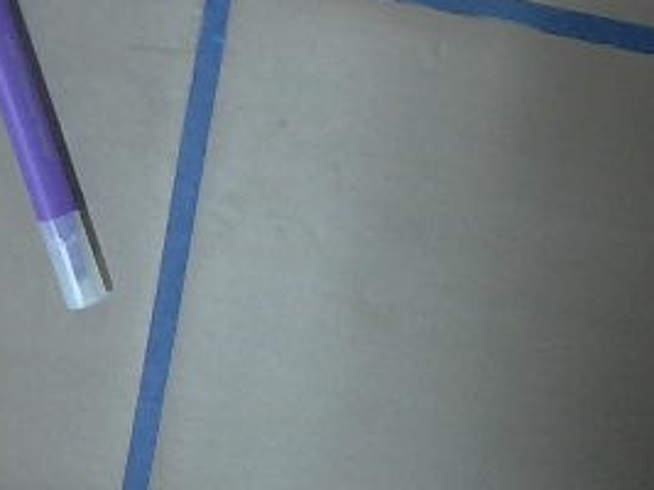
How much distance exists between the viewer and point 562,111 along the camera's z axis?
421mm

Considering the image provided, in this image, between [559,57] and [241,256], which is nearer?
[559,57]

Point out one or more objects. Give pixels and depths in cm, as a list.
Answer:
- purple pen (30, 135): 43.5 cm

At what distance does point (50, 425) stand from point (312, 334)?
0.366 ft

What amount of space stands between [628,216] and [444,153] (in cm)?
7.5

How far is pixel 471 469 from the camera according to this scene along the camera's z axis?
45.8 cm

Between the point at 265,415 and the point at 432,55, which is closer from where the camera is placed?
the point at 432,55

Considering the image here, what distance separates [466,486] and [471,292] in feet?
0.263

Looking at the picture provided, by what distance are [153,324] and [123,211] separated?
4.6 centimetres

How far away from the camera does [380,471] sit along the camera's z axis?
463 mm

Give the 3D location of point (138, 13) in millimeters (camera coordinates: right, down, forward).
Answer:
(-70, -87, 429)

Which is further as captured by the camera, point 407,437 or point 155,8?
point 407,437

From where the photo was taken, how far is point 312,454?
464mm

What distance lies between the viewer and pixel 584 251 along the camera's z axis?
43.2cm

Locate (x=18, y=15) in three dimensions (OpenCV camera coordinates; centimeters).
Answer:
(-11.5, -8.6, 43.4)

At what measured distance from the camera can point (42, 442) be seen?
1.558 ft

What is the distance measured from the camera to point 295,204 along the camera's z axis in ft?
1.445

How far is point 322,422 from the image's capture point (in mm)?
460
